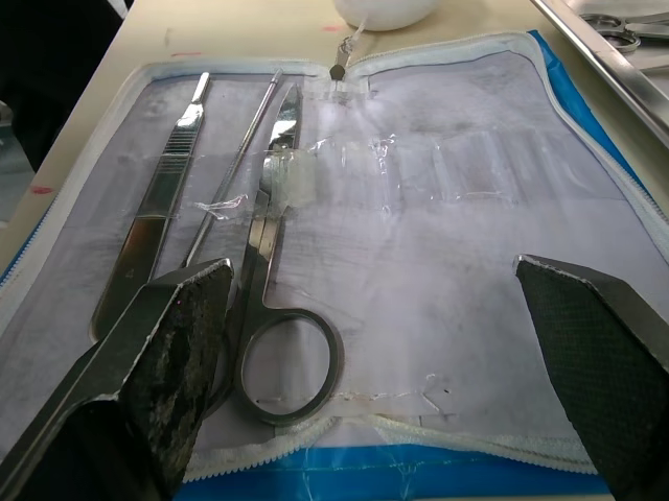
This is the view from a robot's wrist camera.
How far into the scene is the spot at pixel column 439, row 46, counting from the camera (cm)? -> Around 18.3 centimeters
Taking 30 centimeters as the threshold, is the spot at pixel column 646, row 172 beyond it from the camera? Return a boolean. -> False
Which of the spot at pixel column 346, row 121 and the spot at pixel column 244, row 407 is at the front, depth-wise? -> The spot at pixel column 244, row 407
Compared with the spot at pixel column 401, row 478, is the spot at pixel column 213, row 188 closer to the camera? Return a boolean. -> False
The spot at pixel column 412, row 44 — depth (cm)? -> Around 21.0 centimeters
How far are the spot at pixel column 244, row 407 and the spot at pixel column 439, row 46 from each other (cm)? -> Around 17.1 centimeters
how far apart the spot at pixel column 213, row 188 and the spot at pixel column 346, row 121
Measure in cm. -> Around 5.8 centimeters
